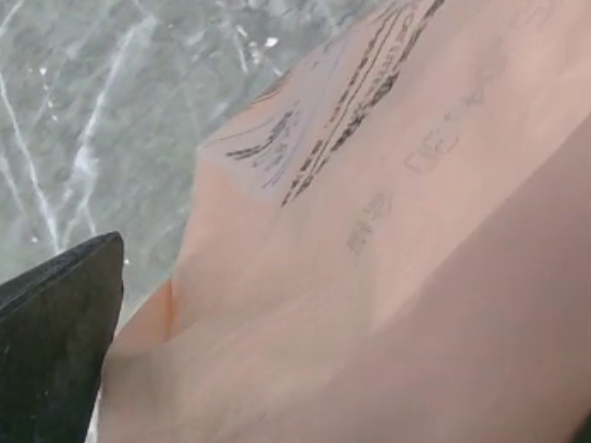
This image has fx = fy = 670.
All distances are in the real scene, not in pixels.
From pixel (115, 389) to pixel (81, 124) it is 26.2 cm.
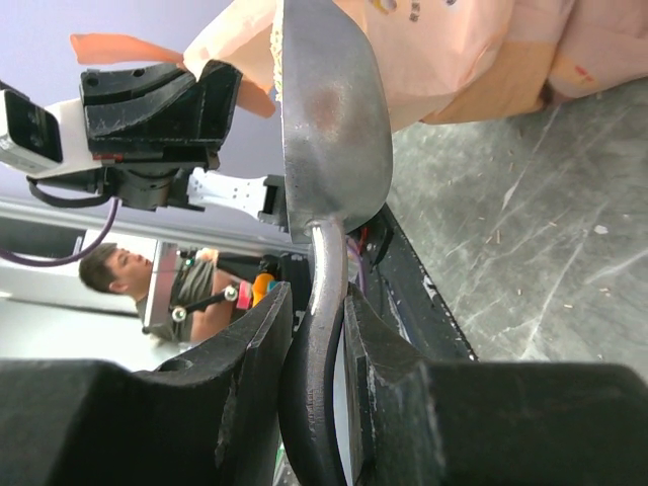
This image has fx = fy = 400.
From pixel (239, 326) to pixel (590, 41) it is 24.2 cm.
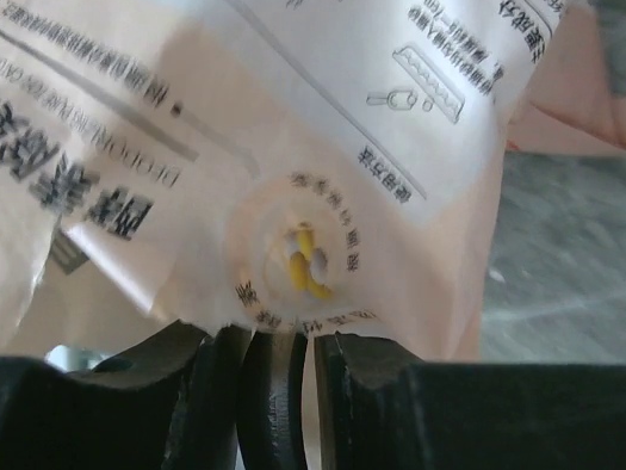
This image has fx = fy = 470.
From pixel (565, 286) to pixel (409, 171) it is 16.1 cm.
